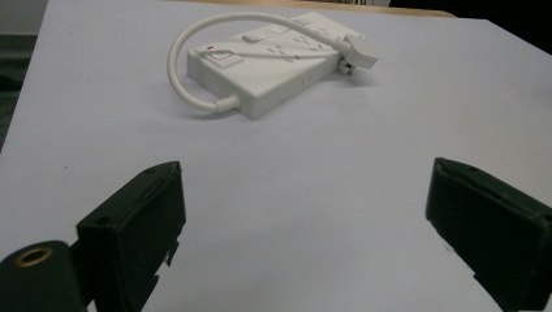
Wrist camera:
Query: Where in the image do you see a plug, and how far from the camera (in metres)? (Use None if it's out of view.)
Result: (359, 52), 0.289 m
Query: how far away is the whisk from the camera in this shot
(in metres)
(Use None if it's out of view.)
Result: None
